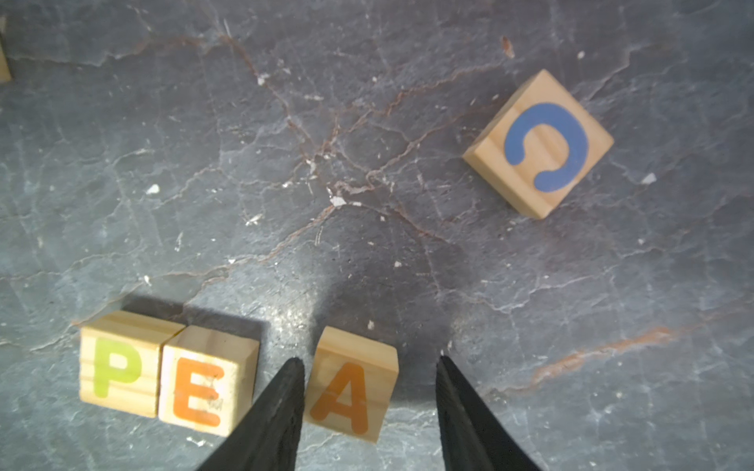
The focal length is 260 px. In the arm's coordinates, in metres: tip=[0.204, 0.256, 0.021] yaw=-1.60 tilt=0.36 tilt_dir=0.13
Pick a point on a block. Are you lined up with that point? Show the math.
Block: at (353, 387)
Spot straight below the gripper: (372, 378)
Offset right in the picture ~ -0.006 m
Offset up in the picture ~ 0.001 m
Picture right, in the arm's axes = (cos(yaw), sin(yaw)) = (cos(-1.60), sin(-1.60)) = (-0.029, -1.000)
Picture up, in the arm's axes = (-sin(yaw), cos(yaw)) = (1.000, -0.029)
Move = offset right * picture right + offset up * picture up = -0.006 * (-0.029, -1.000) + 0.001 * (1.000, -0.029) = (0.001, 0.006) m
Target = tip + move = (0.204, 0.256) + (0.001, 0.006) = (0.205, 0.262) m
Distance to move = sqrt(0.001**2 + 0.006**2) = 0.006 m
Lined up (within 0.02 m)? 0.006 < 0.02, so yes
